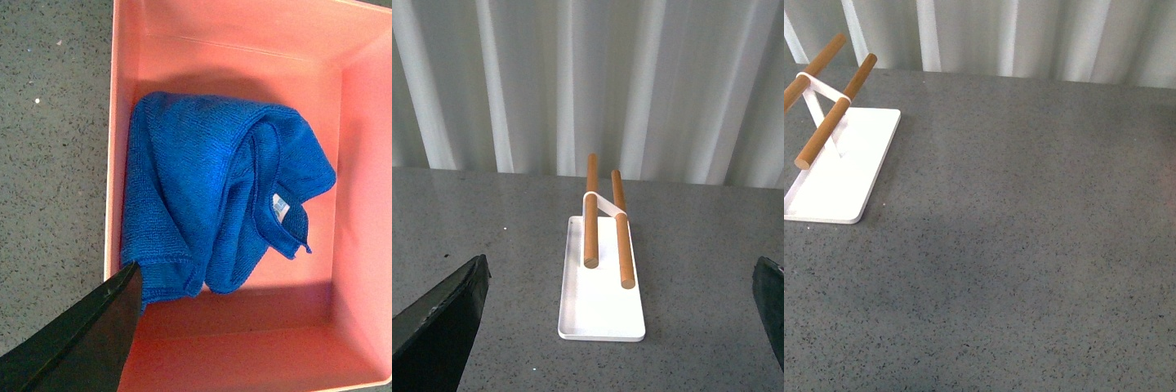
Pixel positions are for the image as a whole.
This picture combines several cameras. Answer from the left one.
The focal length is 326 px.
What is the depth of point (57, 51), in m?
0.289
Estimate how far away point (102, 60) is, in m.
0.300
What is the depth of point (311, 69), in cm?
35.1
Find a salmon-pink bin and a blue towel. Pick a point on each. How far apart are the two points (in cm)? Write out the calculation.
Salmon-pink bin: at (375, 163), depth ≈ 29.9 cm
Blue towel: at (216, 200), depth ≈ 26.1 cm
Offset in the image plane ≈ 14.7 cm
Depth offset = 29.9 - 26.1 = 3.8 cm
Distance = √(offset in the image plane² + depth offset²) = √(14.7² + 3.8²) = 15.2 cm
